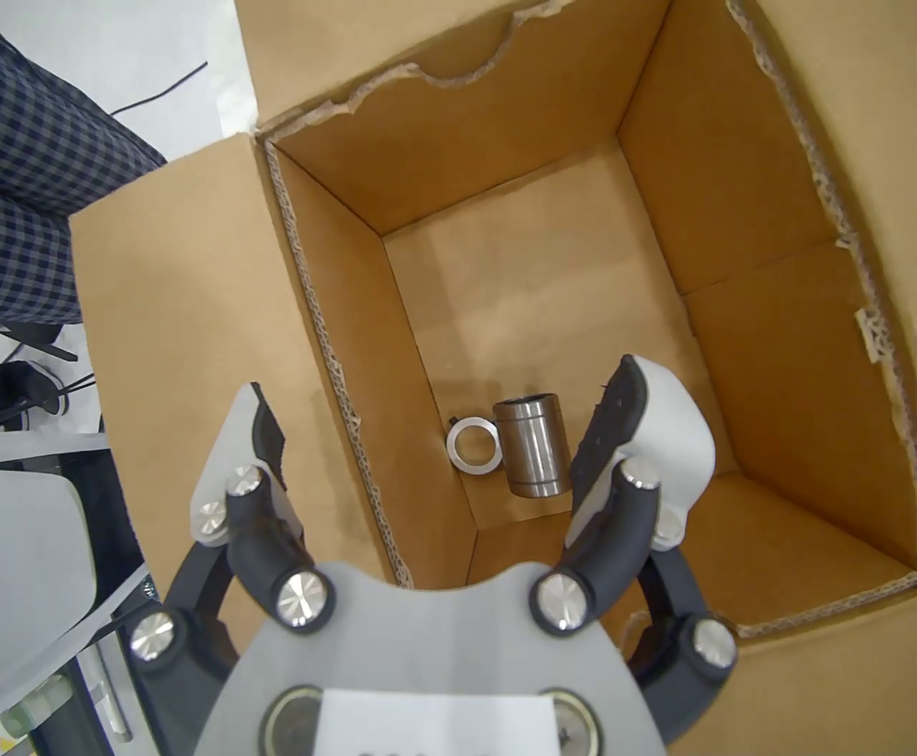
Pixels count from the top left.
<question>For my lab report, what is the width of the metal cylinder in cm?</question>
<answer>~4.8 cm.</answer>
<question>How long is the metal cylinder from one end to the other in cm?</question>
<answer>~7.3 cm.</answer>
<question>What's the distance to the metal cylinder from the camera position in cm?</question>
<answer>~24.4 cm.</answer>
